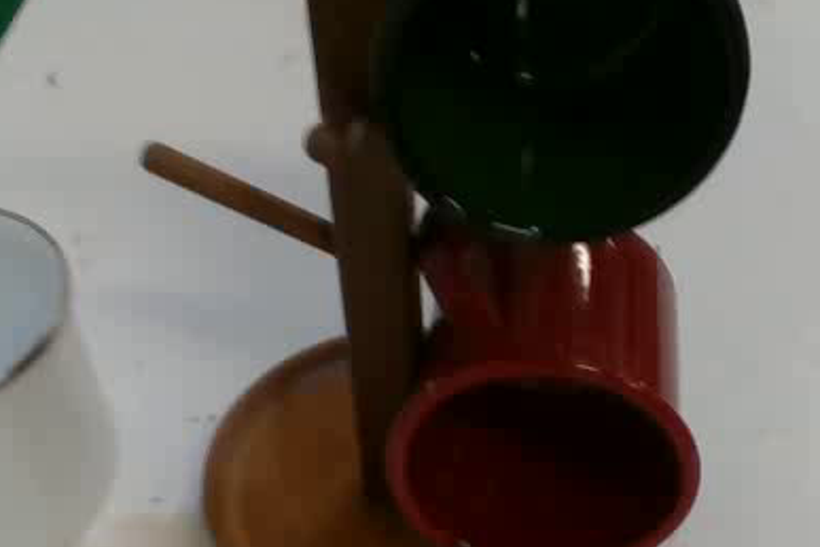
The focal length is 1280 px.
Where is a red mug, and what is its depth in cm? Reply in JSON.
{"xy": [543, 446], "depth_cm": 46.7}
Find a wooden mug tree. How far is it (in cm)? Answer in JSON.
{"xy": [312, 535], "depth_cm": 47.8}
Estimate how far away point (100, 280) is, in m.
0.586
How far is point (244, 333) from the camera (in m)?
0.563
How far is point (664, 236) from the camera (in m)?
0.608
